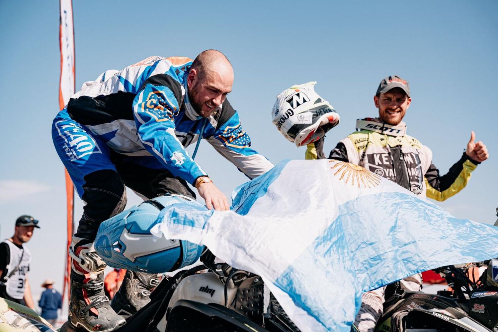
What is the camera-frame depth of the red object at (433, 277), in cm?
546.9
